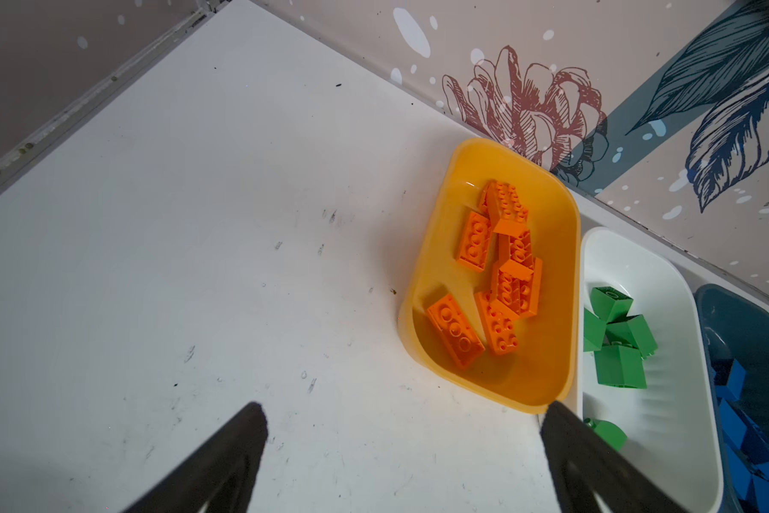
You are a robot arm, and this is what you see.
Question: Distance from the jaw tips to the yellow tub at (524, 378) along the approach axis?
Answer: 14 centimeters

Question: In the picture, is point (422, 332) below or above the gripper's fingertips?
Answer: Above

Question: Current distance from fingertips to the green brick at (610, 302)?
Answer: 35 centimeters

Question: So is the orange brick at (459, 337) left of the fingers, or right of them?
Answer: Right

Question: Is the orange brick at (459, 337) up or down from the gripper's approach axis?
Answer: Down

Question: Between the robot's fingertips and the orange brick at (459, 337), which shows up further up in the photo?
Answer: The orange brick at (459, 337)

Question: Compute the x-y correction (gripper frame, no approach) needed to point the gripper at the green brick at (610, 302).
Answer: Right: 25 centimeters and down: 12 centimeters

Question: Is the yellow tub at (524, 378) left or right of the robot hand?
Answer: Right

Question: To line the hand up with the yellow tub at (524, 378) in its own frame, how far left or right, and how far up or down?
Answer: Right: 13 centimeters and down: 15 centimeters

